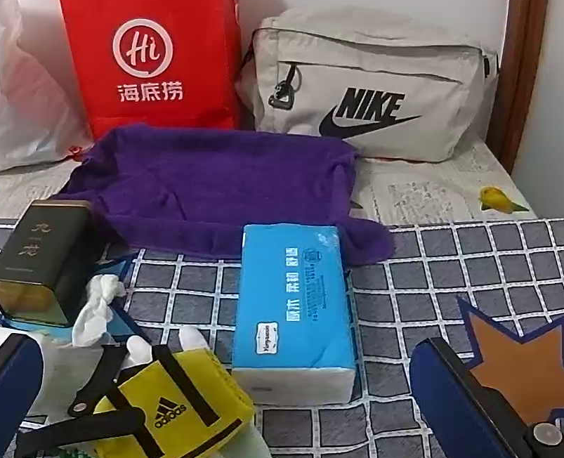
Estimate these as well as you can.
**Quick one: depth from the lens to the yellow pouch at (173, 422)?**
about 10.6 in

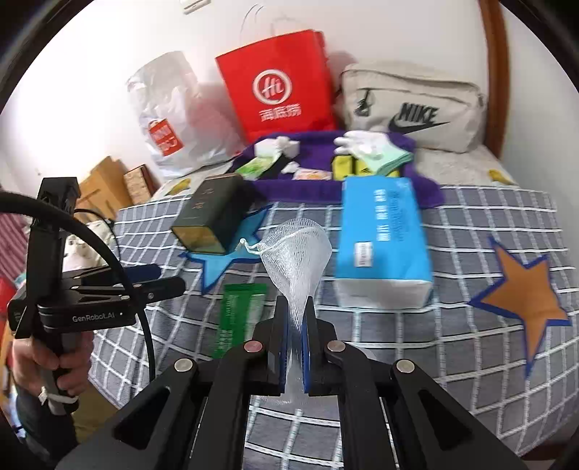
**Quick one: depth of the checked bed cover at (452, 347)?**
about 5.9 in

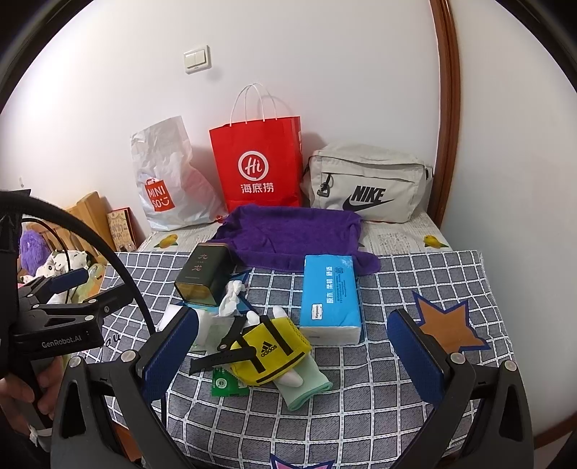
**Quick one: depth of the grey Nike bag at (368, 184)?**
about 21.6 in

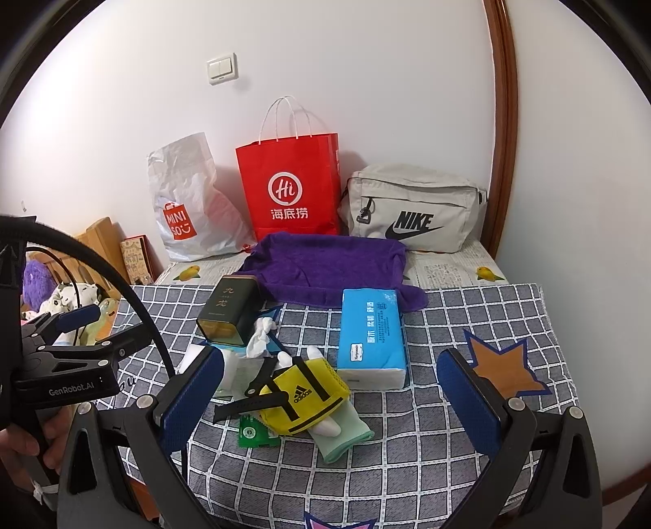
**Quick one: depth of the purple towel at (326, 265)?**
about 22.3 in

